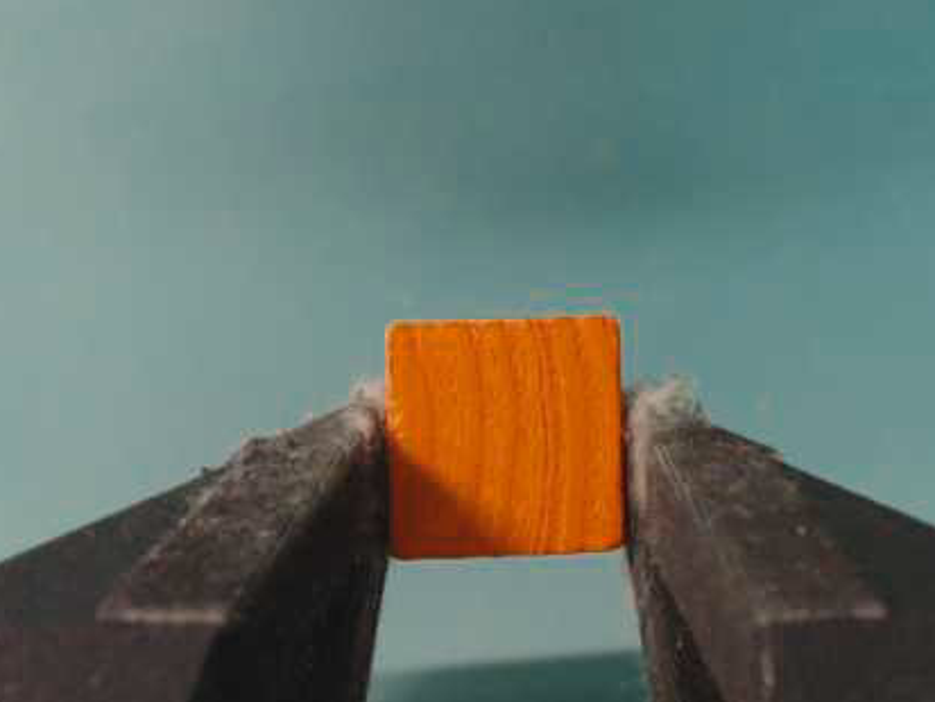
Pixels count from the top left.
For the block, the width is 24 mm.
